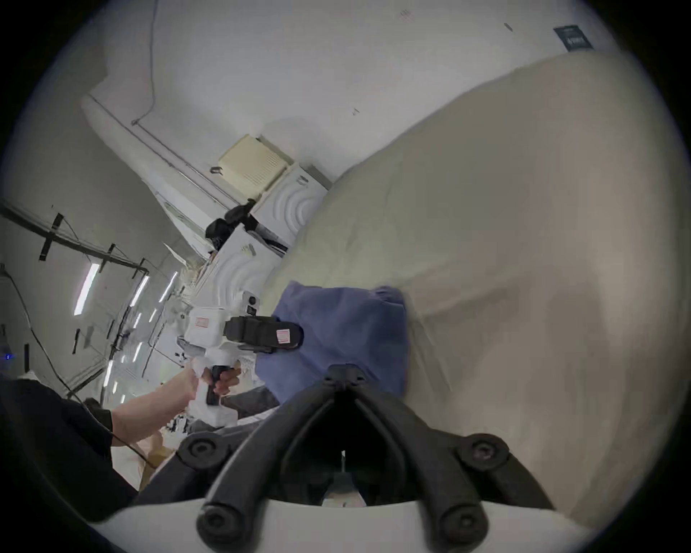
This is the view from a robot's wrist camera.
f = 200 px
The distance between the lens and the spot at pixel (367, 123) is 968 millimetres.
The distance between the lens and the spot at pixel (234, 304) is 302 millimetres.
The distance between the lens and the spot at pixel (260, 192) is 1334 millimetres.
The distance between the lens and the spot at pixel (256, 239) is 1172 millimetres.
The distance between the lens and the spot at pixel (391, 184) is 467 millimetres.
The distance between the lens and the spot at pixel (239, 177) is 1271 millimetres.
